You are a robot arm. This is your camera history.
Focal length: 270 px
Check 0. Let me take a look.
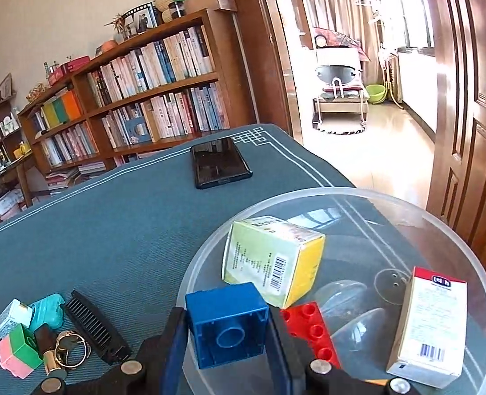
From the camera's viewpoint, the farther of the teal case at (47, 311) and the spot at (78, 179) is the spot at (78, 179).
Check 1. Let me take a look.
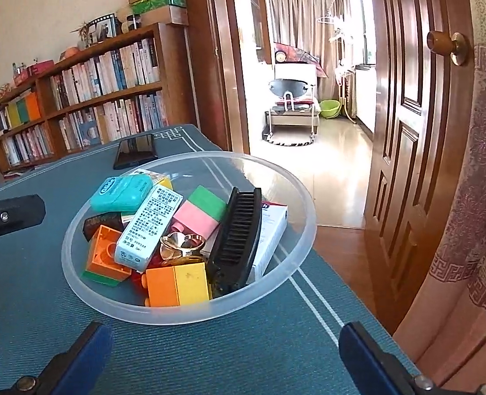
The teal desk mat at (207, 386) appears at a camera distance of 13 cm.
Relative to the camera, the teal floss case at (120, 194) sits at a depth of 21 cm.
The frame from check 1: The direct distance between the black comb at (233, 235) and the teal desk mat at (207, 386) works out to 10 cm.
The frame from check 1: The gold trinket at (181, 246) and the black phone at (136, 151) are 35 cm apart.
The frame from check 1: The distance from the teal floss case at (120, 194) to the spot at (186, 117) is 105 cm.
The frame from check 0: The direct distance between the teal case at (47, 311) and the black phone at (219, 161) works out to 30 cm.
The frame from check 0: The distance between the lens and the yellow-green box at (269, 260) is 16 cm.
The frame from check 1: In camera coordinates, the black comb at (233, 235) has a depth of 18 cm.
